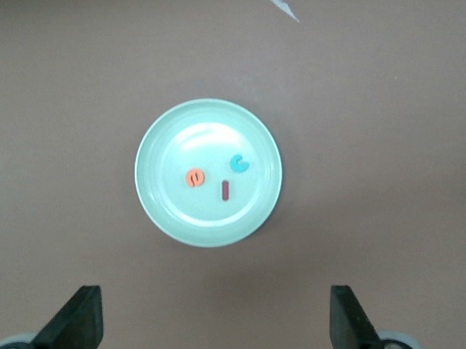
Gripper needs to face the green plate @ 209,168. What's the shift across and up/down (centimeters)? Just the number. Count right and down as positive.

[-4, +0]

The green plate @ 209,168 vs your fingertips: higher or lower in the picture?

higher

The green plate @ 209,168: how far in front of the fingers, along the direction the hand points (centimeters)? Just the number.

37

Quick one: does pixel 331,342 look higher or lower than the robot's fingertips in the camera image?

lower

